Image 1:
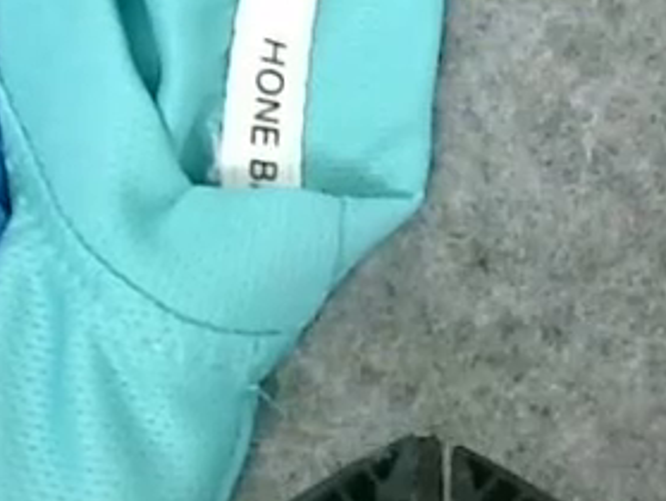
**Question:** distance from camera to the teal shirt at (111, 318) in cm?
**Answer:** From where the picture was taken, the teal shirt at (111, 318) is about 13.9 cm away.

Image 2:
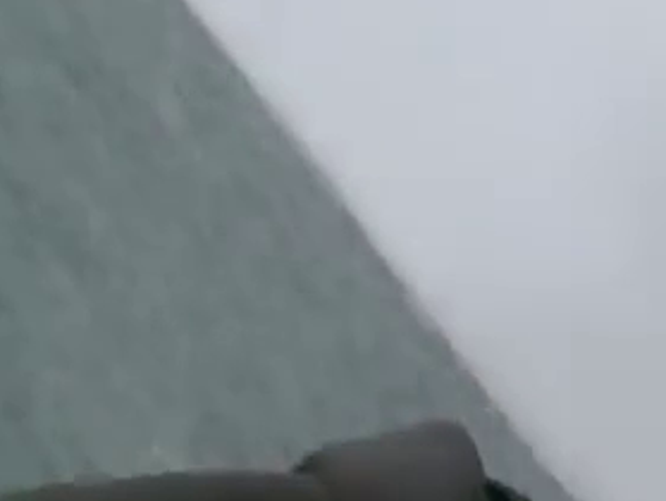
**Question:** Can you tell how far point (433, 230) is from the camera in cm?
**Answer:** From where the picture was taken, point (433, 230) is about 38.6 cm away.

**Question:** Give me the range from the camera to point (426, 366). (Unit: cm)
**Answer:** The depth of point (426, 366) is 37.4 cm.

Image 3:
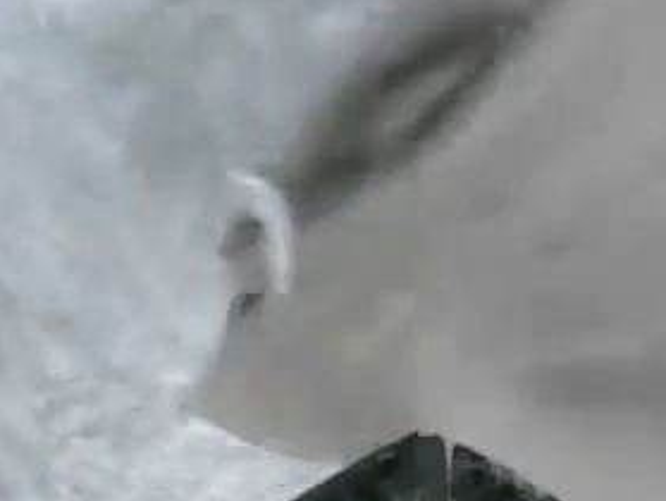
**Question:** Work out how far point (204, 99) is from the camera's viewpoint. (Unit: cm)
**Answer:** Along the camera's viewing axis, point (204, 99) is 14.3 cm out.

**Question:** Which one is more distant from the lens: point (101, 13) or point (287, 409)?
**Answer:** Measured from the camera, the farther of point (101, 13) and point (287, 409) is point (287, 409).

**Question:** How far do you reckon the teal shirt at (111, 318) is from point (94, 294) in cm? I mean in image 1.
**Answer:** Measured point to point, the teal shirt at (111, 318) and point (94, 294) are 0.4 cm apart.

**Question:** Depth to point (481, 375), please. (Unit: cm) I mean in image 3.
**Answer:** Measured from the camera, point (481, 375) is 15.3 cm away.

